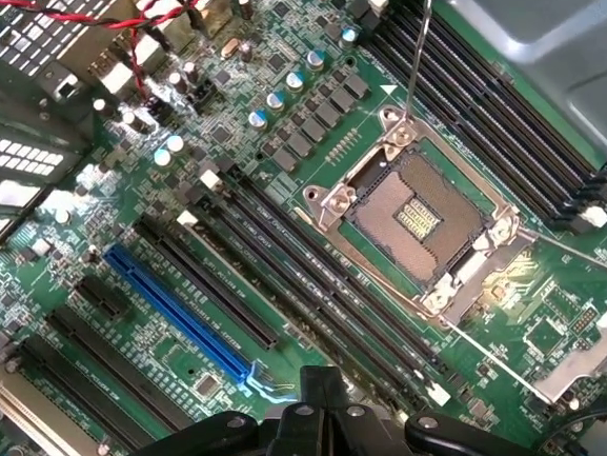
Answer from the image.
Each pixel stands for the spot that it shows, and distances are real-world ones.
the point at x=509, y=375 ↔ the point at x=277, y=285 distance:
13.1 centimetres
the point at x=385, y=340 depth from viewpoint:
21.0 centimetres
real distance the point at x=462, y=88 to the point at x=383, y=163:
5.7 centimetres
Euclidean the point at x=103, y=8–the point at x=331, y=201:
13.0 centimetres
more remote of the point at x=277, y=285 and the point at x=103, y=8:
The point at x=277, y=285
